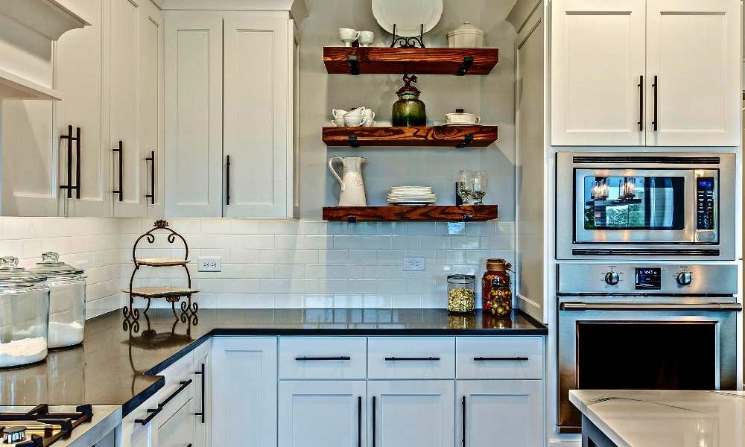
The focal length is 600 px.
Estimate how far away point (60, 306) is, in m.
2.277
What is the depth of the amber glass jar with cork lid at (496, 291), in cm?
317.2
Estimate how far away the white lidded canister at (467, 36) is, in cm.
322.7
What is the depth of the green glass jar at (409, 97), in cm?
317.6
